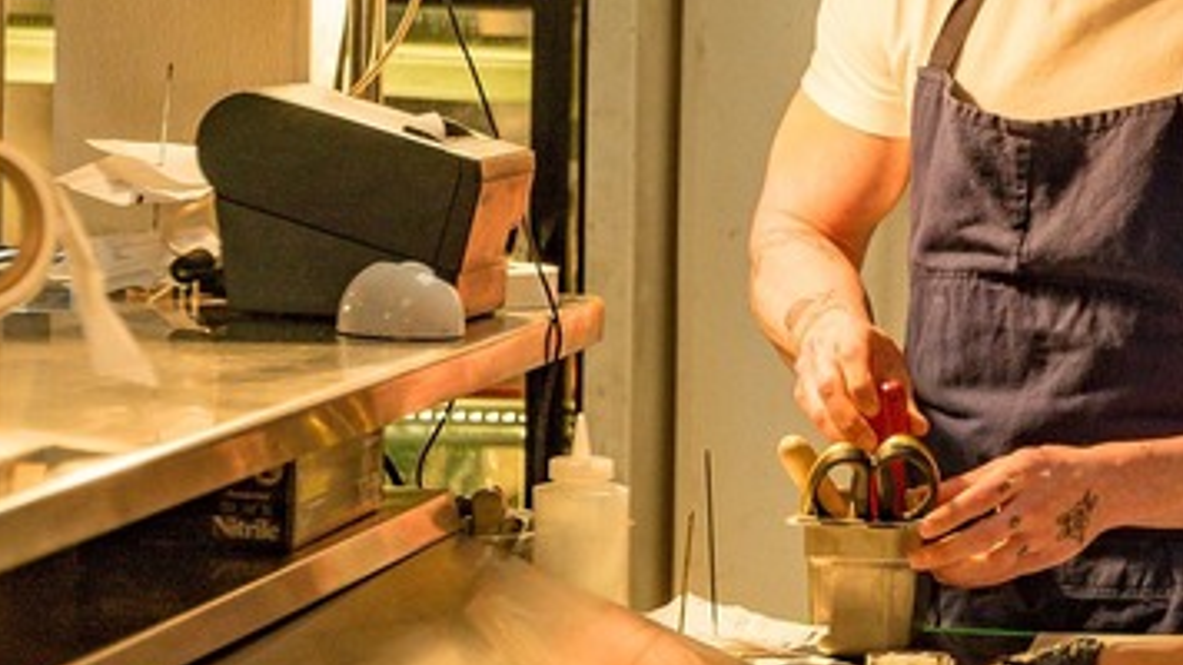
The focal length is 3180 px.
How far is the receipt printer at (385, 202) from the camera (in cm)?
264.5
